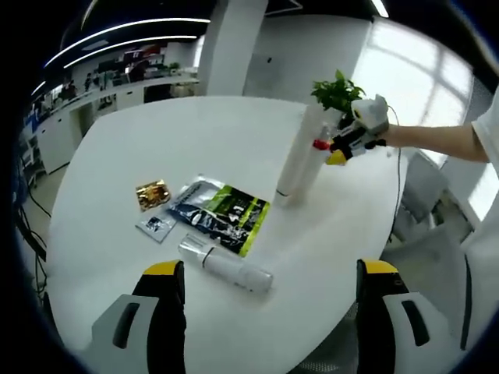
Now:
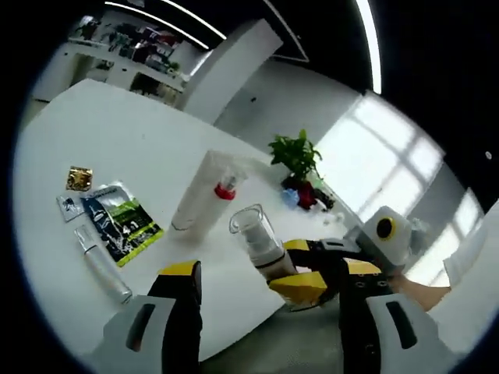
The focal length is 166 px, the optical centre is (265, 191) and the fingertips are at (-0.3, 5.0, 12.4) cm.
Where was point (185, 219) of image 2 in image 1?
[293, 181]
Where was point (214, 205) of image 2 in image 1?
[316, 158]
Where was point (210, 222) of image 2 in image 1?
[313, 176]
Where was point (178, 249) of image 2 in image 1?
[289, 214]
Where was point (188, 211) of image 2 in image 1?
[295, 172]
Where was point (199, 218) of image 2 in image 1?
[304, 176]
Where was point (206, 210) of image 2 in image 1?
[308, 166]
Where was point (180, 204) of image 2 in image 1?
[285, 168]
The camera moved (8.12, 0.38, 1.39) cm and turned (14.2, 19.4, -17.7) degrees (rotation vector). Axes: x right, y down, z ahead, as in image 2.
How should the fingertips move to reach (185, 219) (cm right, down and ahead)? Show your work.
Match in image 1: (293, 181)
Lens distortion: too large to triangulate
Depth: about 24.9 cm
Right of the camera: about -13.2 cm
Down from the camera: about 4.5 cm
From the fingertips = (right, down, depth) - fingertips = (-13.2, 4.5, 24.9) - (-0.3, 5.0, 12.4) = (-12.9, -0.5, 12.5) cm
Between the fingers? no
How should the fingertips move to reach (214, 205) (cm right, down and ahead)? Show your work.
Match in image 1: (316, 158)
Lens distortion: too large to triangulate
Depth: about 26.9 cm
Right of the camera: about -8.5 cm
Down from the camera: about 2.3 cm
From the fingertips = (right, down, depth) - fingertips = (-8.5, 2.3, 26.9) - (-0.3, 5.0, 12.4) = (-8.2, -2.7, 14.5) cm
Between the fingers? no
